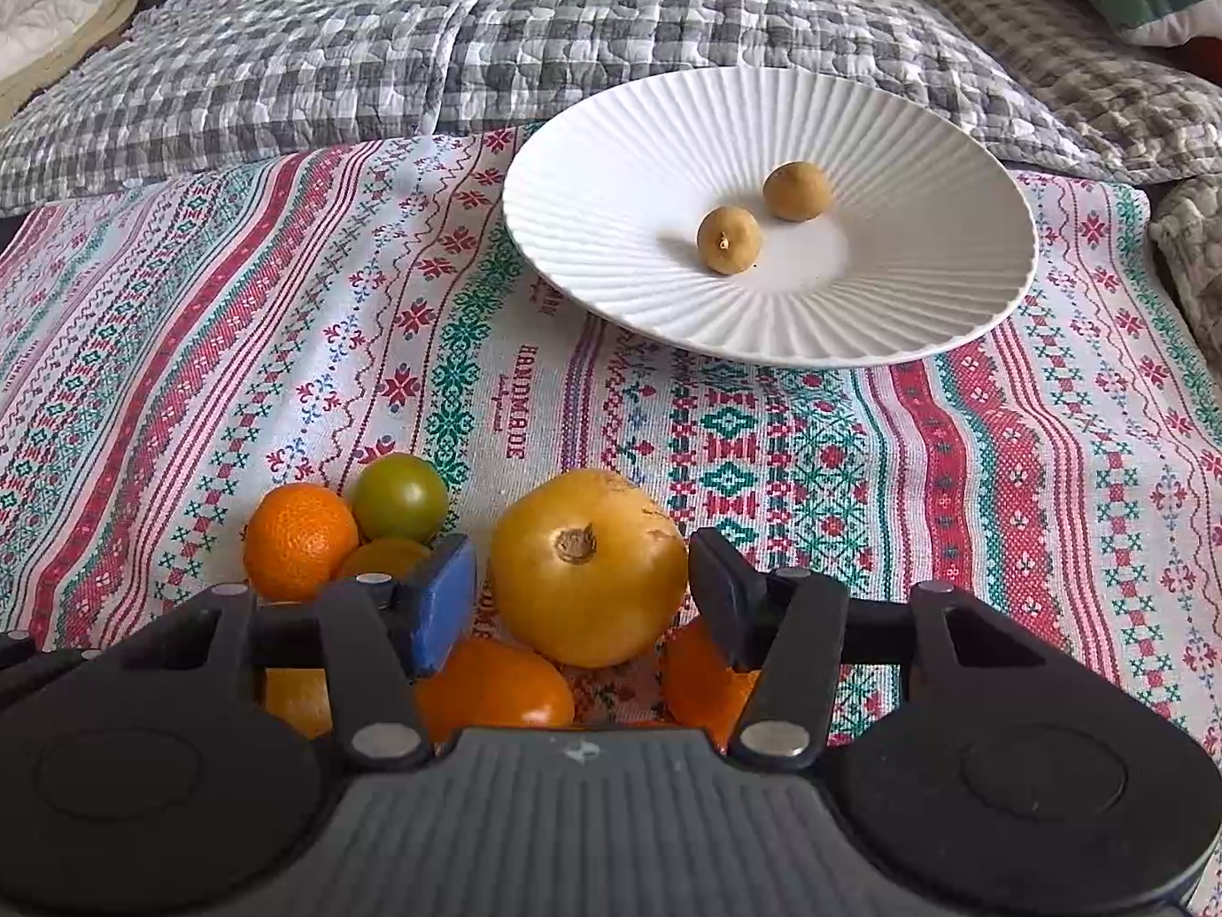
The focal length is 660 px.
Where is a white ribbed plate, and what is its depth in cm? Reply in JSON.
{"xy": [921, 254], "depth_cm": 22.8}
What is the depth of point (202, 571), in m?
0.183
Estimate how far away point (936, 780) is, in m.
0.046
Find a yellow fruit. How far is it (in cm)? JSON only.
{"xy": [586, 558], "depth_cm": 15.0}
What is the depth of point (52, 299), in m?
0.317
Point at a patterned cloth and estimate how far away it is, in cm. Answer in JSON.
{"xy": [174, 350], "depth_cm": 25.4}
